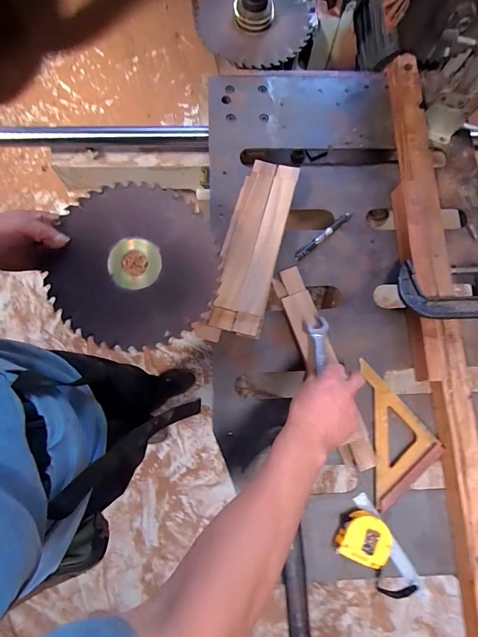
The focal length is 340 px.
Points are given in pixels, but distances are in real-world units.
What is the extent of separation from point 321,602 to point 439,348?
117.2cm

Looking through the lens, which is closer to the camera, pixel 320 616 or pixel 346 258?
pixel 346 258

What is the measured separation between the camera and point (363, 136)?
652 mm

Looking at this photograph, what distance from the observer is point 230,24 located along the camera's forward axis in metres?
0.667

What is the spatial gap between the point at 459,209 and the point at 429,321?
252 millimetres

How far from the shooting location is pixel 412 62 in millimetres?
632

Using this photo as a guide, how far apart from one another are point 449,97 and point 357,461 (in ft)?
2.091

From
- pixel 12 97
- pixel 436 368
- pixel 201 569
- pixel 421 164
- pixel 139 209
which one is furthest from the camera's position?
pixel 12 97

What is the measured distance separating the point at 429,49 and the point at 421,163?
9.18 inches

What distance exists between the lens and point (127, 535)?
48.19 inches

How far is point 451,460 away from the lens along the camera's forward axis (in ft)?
1.701

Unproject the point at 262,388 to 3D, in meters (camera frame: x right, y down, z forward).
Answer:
(0.038, 0.114, 0.546)

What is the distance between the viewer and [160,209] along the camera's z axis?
474 mm

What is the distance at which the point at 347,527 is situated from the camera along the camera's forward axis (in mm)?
493

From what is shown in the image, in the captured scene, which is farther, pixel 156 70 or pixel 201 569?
pixel 156 70

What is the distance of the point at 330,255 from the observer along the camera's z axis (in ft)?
1.961

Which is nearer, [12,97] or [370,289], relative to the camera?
[370,289]

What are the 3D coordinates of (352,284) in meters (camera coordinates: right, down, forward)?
(0.201, -0.060, 0.594)

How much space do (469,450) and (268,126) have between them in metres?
0.647

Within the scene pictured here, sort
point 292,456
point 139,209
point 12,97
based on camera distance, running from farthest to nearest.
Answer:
point 12,97 → point 139,209 → point 292,456

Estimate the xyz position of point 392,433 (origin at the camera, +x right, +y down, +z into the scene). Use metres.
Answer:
(0.246, 0.185, 0.538)

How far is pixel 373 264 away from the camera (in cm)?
60.2

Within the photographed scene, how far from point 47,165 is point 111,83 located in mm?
488
